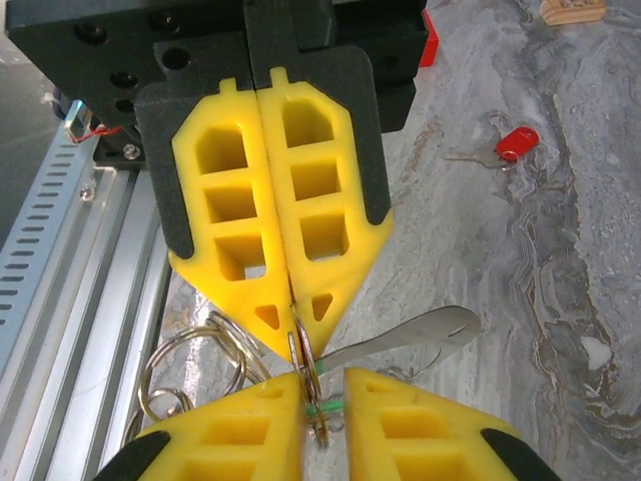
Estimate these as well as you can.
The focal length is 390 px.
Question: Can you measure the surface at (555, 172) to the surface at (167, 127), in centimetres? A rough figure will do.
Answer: I get 34 centimetres.

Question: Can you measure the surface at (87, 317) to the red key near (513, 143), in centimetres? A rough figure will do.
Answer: I get 36 centimetres.

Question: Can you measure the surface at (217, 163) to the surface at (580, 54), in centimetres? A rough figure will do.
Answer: I get 47 centimetres.

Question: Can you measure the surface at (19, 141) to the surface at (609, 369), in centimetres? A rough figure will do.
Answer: I get 51 centimetres.

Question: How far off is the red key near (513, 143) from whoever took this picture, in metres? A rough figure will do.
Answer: Estimated at 0.34 metres.

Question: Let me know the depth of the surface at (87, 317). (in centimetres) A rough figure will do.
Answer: Around 27 centimetres.

